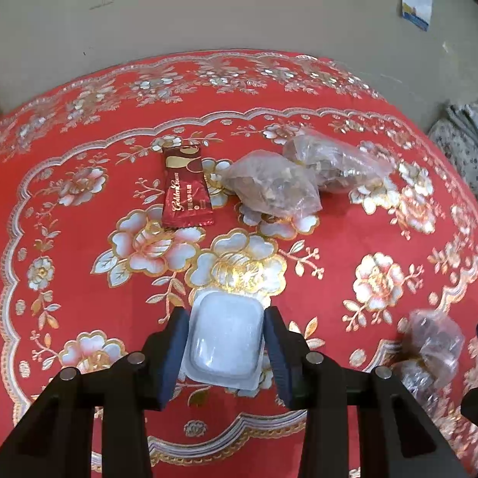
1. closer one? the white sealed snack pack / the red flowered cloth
The white sealed snack pack.
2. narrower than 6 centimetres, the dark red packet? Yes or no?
Yes.
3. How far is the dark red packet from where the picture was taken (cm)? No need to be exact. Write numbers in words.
Sixteen centimetres.
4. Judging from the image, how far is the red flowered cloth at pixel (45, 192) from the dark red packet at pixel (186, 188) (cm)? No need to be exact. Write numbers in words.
Fourteen centimetres.
